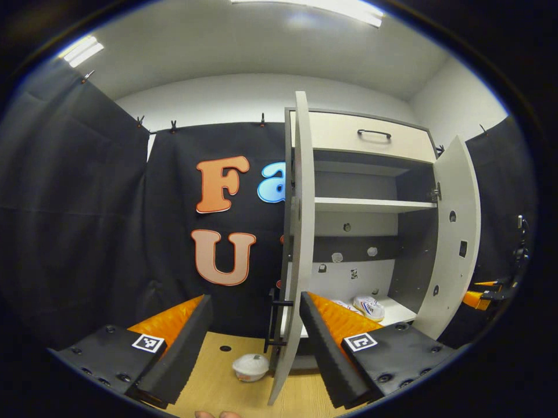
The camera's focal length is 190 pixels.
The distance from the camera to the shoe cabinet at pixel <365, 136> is 19.6 inches.
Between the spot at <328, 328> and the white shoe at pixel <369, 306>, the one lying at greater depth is the white shoe at pixel <369, 306>.
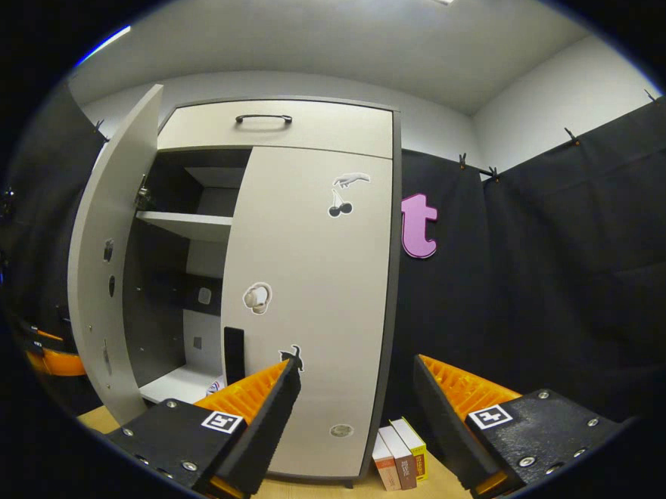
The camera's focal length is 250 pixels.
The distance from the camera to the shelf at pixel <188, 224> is 17.7 inches.
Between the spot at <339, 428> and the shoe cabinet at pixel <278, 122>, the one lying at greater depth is the shoe cabinet at pixel <278, 122>.
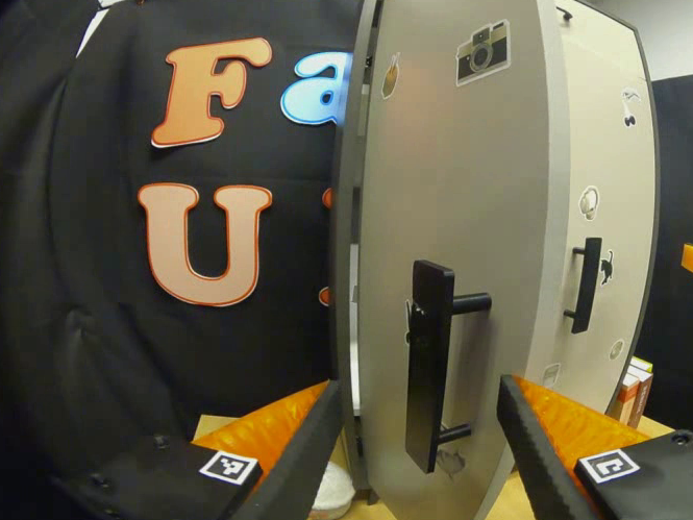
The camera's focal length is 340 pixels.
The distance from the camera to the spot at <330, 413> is 5.1 inches.
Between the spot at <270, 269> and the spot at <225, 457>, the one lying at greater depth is the spot at <270, 269>.
